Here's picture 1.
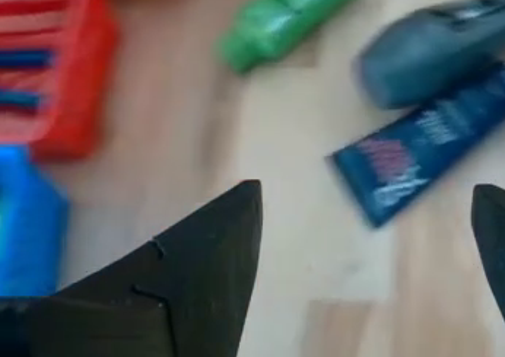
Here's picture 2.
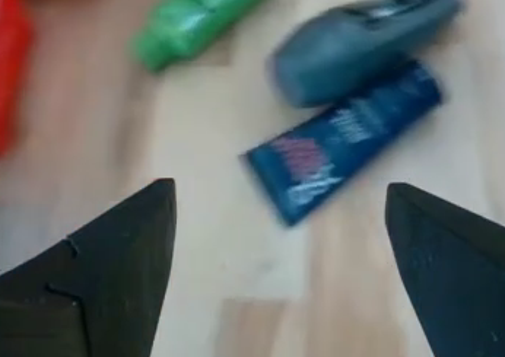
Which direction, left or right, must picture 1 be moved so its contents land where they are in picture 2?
left

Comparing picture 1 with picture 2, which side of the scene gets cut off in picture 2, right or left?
left

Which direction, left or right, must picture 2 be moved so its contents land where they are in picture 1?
right

